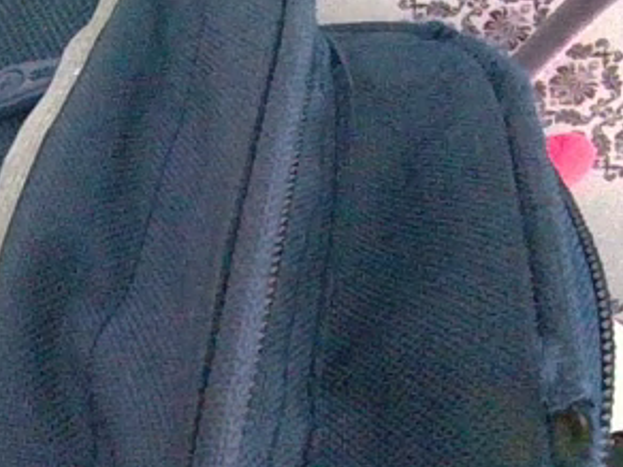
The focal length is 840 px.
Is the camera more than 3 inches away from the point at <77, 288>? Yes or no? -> yes
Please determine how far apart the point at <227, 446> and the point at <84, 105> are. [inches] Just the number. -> 3.0
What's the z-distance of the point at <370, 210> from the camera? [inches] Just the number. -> 5.1
